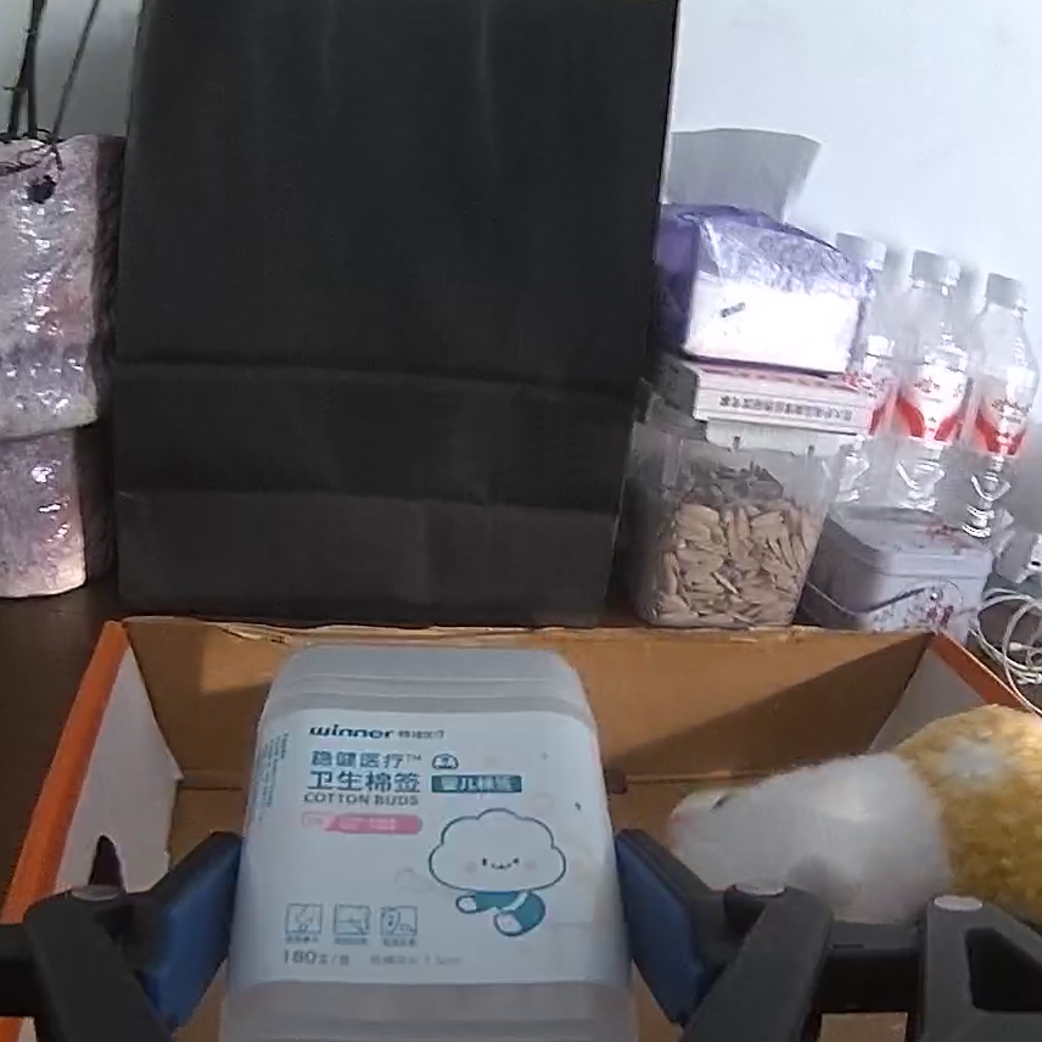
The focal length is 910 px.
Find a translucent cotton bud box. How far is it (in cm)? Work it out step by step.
Location: (424, 824)
Edges: (242, 869), (616, 871)
Span in the image = √((616 − 242)² + (871 − 869)²) = 374 px
True span ≈ 5.5 cm
Distance from the camera = focal length × true span ÷ span in the image = 910 × 5.5 ÷ 374 = 13.4 cm
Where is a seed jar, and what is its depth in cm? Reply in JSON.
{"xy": [730, 542], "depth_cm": 45.8}
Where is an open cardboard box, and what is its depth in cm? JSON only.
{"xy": [722, 701], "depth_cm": 34.2}
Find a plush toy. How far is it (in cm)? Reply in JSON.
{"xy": [984, 824], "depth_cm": 16.9}
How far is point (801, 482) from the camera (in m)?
0.450
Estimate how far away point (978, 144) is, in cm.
46.8
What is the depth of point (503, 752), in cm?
14.6
